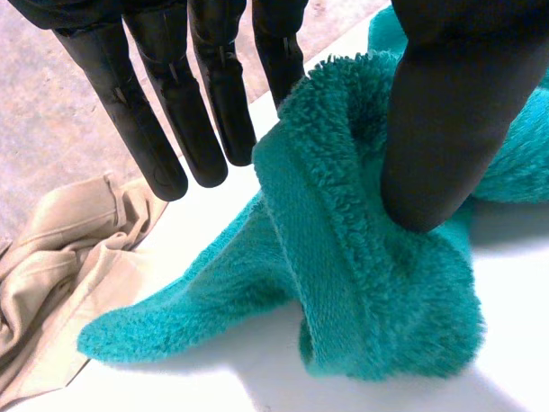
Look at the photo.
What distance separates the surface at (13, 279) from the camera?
Approximately 10.1 inches
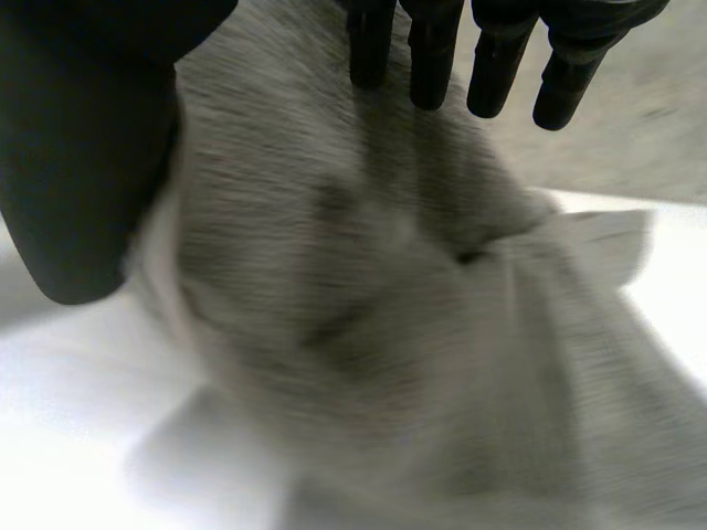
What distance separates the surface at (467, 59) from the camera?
Approximately 22.8 inches
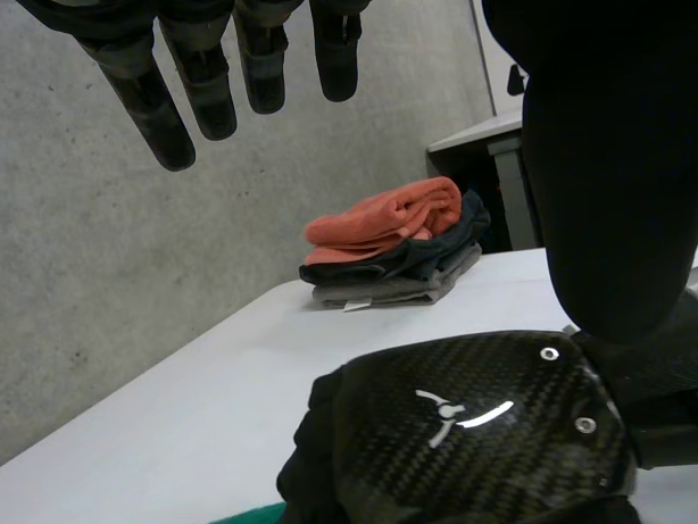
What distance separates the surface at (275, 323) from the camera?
Approximately 28.9 inches
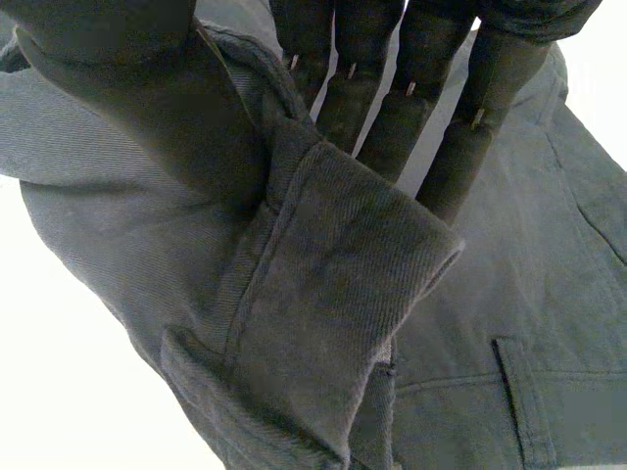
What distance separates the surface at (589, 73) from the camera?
Approximately 18.7 inches
